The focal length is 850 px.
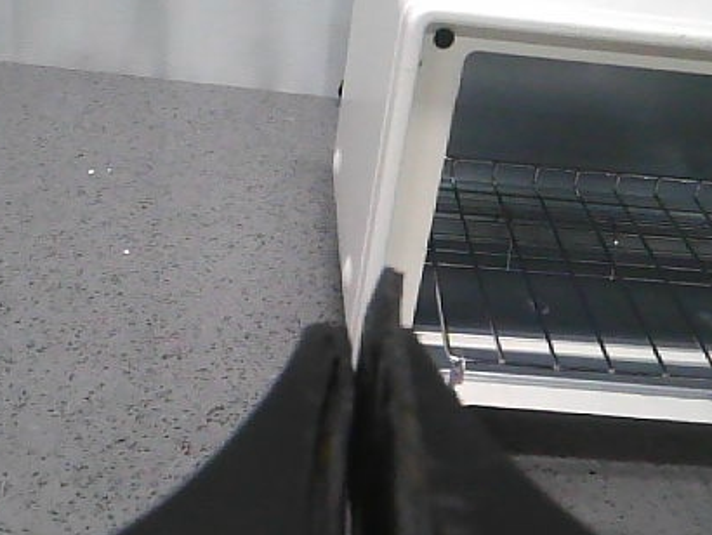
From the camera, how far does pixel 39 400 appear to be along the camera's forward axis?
0.40 m

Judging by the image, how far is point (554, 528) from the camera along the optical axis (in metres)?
0.07

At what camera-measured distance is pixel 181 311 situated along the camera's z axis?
0.46 metres

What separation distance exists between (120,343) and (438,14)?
237 millimetres

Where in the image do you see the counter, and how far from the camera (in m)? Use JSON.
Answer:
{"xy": [39, 250], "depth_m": 0.494}

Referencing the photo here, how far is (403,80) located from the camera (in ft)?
1.06

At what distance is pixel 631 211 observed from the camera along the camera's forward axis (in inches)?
22.08

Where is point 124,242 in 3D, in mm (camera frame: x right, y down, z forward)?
(-138, -15, 511)

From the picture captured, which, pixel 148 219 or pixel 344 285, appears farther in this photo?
pixel 148 219

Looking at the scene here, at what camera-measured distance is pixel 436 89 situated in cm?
32.4

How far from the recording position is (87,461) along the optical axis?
1.219 ft

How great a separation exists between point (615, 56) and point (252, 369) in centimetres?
23.0

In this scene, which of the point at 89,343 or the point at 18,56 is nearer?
the point at 89,343

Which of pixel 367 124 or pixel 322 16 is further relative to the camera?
pixel 322 16

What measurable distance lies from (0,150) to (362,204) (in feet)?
1.04

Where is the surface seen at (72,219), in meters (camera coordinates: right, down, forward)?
(-0.174, -0.030, 0.526)

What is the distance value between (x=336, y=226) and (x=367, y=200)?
7.11 inches

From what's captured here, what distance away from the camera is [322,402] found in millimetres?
97
